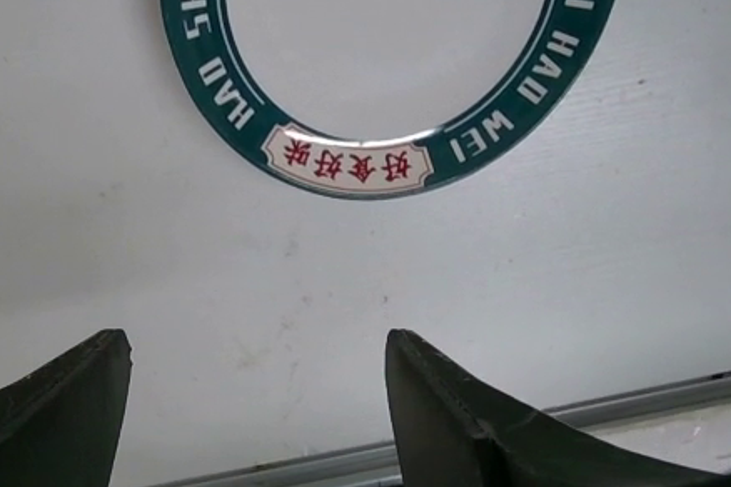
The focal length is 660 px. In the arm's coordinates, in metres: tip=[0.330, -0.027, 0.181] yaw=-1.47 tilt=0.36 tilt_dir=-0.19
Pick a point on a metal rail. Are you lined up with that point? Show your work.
Metal rail: pixel (641, 399)
Going straight down, the gripper lands at: (227, 133)
Gap right in the image ≈ 0.269 m
Gap up in the image ≈ -0.210 m
Image right, in the arm's axes = (cos(yaw), sin(yaw)) = (cos(-1.47), sin(-1.47)) = (0.101, -0.995)
Image up, in the arm's axes = (-sin(yaw), cos(yaw)) = (0.995, 0.101)
Move = gap right × image right + gap up × image up = 0.269 × (0.101, -0.995) + (-0.210) × (0.995, 0.101) = (-0.182, -0.289) m
New position = tip + move = (0.330, -0.027) + (-0.182, -0.289) = (0.148, -0.316) m
Distance to move = √((-0.182)² + (-0.289)²) = 0.342 m
Lined up (within 0.02 m)? 0.342 ≥ 0.02, so no
